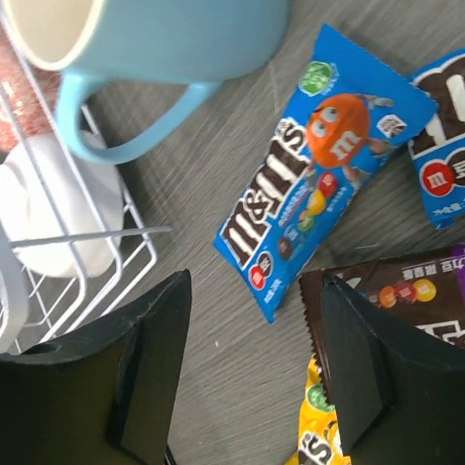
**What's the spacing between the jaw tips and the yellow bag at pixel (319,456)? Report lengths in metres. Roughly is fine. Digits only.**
0.10

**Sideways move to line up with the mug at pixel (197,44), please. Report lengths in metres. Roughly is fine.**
0.02 left

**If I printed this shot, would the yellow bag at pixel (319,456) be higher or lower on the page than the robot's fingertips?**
lower

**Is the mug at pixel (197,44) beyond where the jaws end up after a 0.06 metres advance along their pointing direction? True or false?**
true

